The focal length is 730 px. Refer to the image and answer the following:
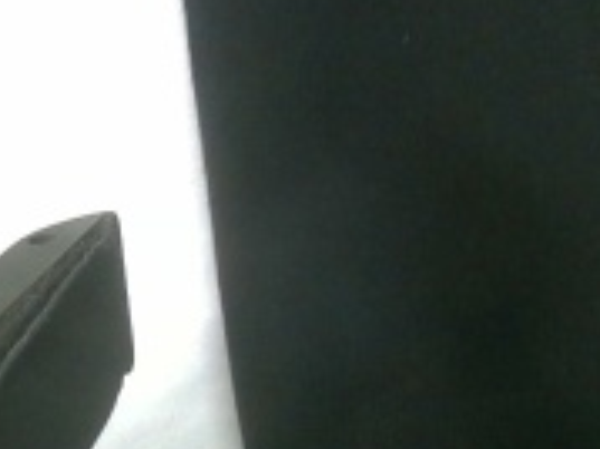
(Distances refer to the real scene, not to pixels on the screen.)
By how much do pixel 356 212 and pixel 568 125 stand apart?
5.5 cm

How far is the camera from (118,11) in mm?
178

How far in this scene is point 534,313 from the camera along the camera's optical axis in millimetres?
147

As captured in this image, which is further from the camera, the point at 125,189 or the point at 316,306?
the point at 125,189

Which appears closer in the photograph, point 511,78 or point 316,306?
point 316,306

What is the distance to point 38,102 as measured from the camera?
166 millimetres

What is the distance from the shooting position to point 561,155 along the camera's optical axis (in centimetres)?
16.0

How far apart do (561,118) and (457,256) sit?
0.04m

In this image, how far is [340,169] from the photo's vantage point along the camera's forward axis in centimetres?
15.4

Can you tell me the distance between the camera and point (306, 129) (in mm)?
159

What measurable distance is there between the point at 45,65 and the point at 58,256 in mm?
98

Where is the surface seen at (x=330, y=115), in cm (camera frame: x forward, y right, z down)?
(16.0, 0.7, -2.4)

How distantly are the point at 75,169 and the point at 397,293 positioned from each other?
2.94 inches

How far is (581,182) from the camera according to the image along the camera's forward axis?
0.521 ft

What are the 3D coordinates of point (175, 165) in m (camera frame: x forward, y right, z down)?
(0.167, -0.028, -0.013)

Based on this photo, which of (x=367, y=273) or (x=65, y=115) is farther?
(x=65, y=115)

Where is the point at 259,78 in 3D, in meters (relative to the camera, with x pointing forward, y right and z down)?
(0.163, -0.009, -0.033)

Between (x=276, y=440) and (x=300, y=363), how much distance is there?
0.046 ft

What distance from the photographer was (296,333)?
0.14m

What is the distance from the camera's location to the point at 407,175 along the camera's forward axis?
0.505 feet
